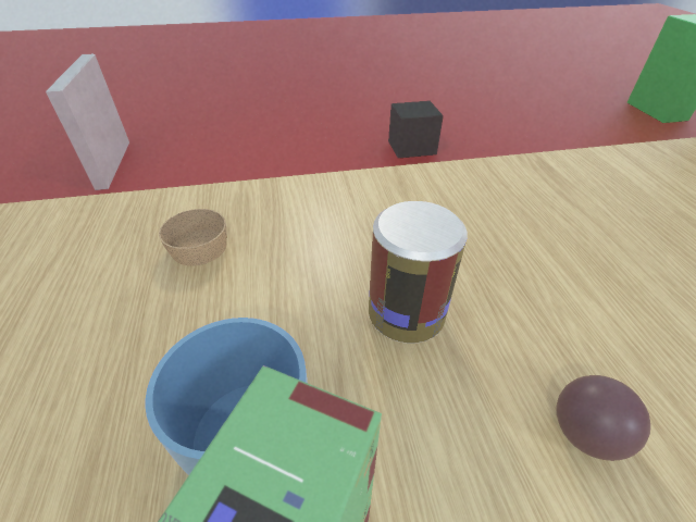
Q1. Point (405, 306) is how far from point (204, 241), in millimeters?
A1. 260

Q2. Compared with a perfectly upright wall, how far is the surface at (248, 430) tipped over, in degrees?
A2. 90

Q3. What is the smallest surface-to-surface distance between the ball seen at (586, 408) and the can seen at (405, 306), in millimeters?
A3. 105

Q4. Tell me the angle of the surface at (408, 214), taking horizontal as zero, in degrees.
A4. 0

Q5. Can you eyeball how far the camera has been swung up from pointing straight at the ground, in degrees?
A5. 47

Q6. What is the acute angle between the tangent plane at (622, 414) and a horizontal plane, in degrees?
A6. 24

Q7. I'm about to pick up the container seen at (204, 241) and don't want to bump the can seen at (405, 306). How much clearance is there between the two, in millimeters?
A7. 176

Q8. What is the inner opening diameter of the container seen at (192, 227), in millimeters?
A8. 68

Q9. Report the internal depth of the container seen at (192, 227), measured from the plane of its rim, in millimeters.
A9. 26

